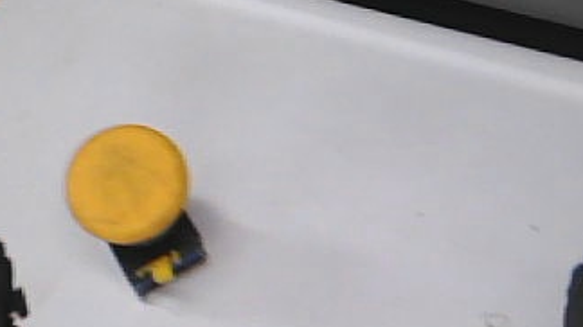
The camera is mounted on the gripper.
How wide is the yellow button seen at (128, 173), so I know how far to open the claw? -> The yellow button seen at (128, 173) is approximately 3.7 cm in width.
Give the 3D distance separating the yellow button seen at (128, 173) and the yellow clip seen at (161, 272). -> The direct distance between the yellow button seen at (128, 173) and the yellow clip seen at (161, 272) works out to 4.4 cm.
